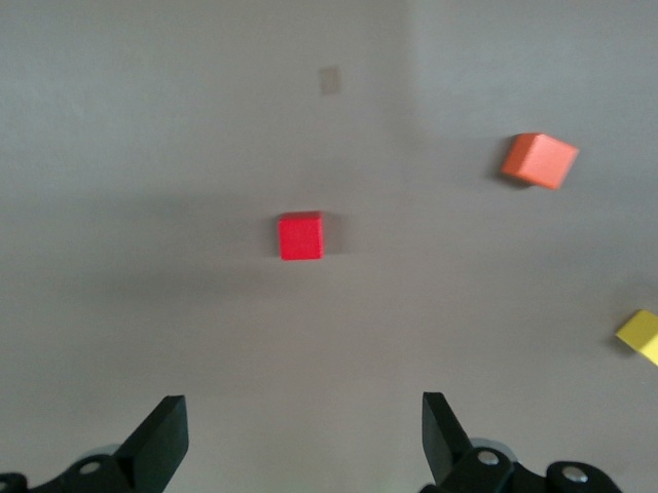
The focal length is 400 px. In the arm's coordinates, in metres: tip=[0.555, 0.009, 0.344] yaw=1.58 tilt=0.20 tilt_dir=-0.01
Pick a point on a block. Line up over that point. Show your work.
Block: pixel (540, 159)
Where the gripper would land: (323, 226)
Error right in the image ~ 0.243 m
Error up in the image ~ 0.073 m
Image right, in the arm's axes = (cos(yaw), sin(yaw)) = (cos(1.58), sin(1.58)) = (-0.009, 1.000)
Image up, in the arm's axes = (-sin(yaw), cos(yaw)) = (-1.000, -0.009)
Move = error right * image right + error up * image up = 0.243 * (-0.009, 1.000) + 0.073 * (-1.000, -0.009) = (-0.075, 0.242) m
Target = tip + move = (0.555, 0.009) + (-0.075, 0.242) = (0.480, 0.251) m
Length of the move = sqrt((-0.075)**2 + 0.242**2) = 0.253 m
Lined up before moving (within 0.02 m)? 0.253 >= 0.02, so no
